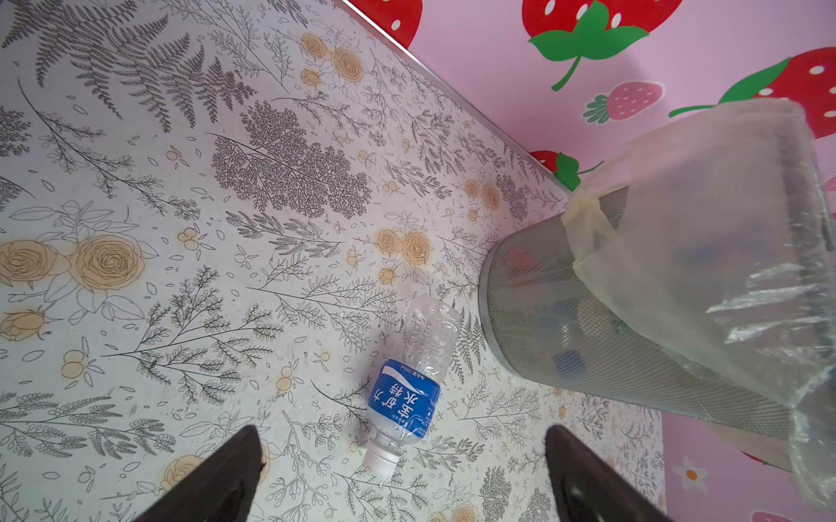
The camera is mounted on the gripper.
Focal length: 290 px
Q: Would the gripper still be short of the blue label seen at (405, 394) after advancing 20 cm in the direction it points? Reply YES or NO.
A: NO
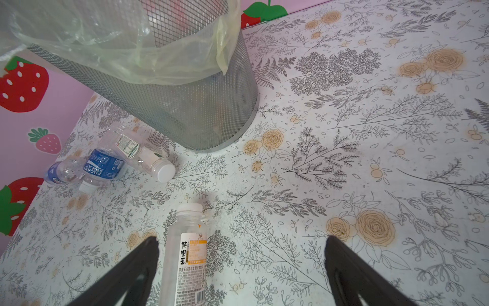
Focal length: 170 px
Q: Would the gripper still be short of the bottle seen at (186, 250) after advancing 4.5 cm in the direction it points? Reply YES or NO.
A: YES
